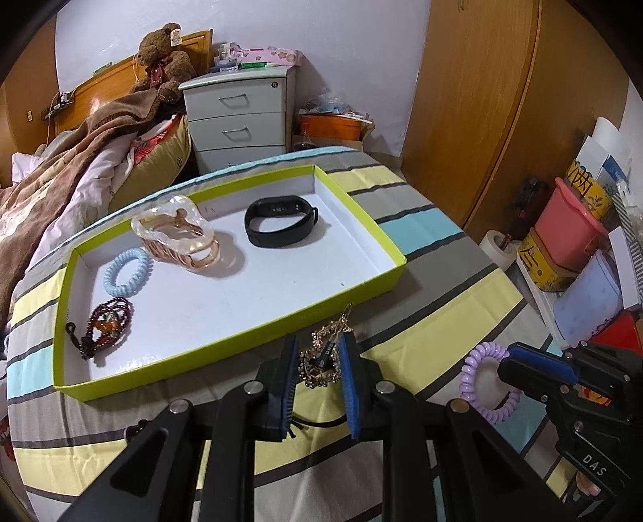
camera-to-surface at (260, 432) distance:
6 cm
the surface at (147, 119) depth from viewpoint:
63 cm
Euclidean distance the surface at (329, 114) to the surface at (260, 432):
124 cm
